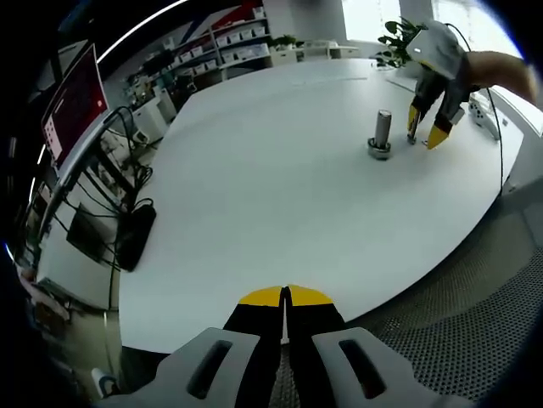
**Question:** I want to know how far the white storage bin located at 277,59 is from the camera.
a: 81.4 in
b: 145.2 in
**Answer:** a

